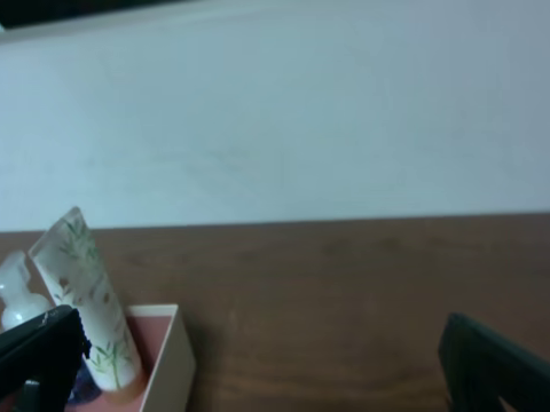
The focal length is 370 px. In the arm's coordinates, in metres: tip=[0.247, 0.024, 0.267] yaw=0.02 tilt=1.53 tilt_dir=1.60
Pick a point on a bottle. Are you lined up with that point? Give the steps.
Bottle: pixel (26, 303)
Going straight down, the gripper lands: below the image
Error right in the image ≈ -0.243 m
Error up in the image ≈ 0.198 m
Image right, in the arm's axes = (cos(yaw), sin(yaw)) = (cos(0.02), sin(0.02)) = (1.000, 0.020)
Image up, in the arm's axes = (-sin(yaw), cos(yaw)) = (-0.020, 1.000)
Move = error right × image right + error up × image up = -0.243 × (1.000, 0.020) + 0.198 × (-0.020, 1.000) = (-0.247, 0.193) m
Goal = tip + move = (0.247, 0.024) + (-0.247, 0.193) = (0.000, 0.217) m
Distance to move = √((-0.247)² + 0.193²) = 0.313 m
Lined up (within 0.02 m)? 0.313 ≥ 0.02, so no
